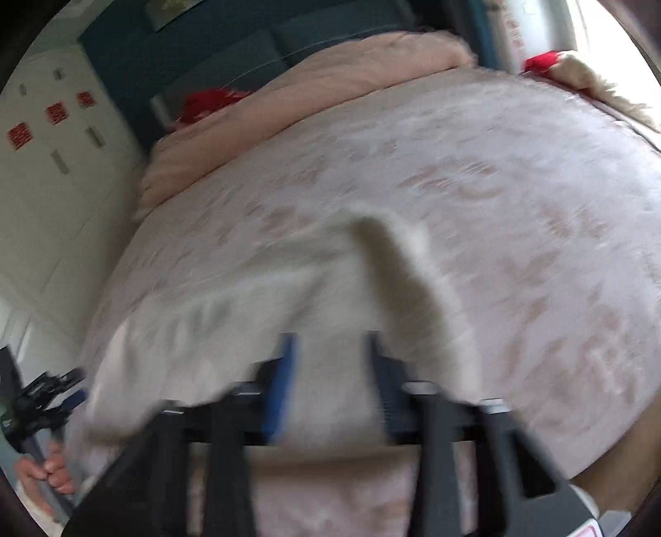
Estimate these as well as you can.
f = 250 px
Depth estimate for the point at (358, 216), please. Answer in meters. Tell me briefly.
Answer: Roughly 0.294 m from the viewpoint.
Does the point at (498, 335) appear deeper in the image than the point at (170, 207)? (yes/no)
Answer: no
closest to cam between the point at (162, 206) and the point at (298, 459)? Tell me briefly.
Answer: I'd say the point at (298, 459).
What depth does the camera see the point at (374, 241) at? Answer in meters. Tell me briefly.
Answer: Somewhere near 0.259 m.
